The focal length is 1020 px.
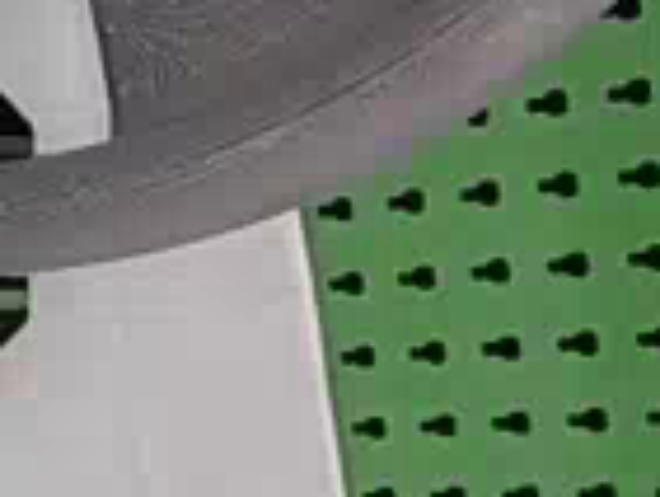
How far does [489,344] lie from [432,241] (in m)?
0.07

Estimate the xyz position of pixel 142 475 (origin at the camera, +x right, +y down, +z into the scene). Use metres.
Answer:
(-0.089, 0.109, 0.501)

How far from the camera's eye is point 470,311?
0.64m

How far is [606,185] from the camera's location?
0.59m

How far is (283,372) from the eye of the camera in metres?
0.64

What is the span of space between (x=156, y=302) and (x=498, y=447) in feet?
0.84

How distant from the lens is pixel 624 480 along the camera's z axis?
62.1cm

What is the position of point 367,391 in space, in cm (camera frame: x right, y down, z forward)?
(2.6, 9.5, 68.2)

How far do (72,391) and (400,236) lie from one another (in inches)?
10.19

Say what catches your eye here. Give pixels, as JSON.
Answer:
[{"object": "wheel", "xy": [376, 91]}]

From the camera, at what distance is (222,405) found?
0.57m

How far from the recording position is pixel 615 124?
0.58m

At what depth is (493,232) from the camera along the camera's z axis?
626 mm

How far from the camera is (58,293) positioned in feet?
1.50

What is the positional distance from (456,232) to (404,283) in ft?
0.16

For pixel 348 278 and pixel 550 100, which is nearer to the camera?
pixel 550 100

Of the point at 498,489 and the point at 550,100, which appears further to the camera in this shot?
the point at 498,489

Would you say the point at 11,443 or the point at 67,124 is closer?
the point at 11,443
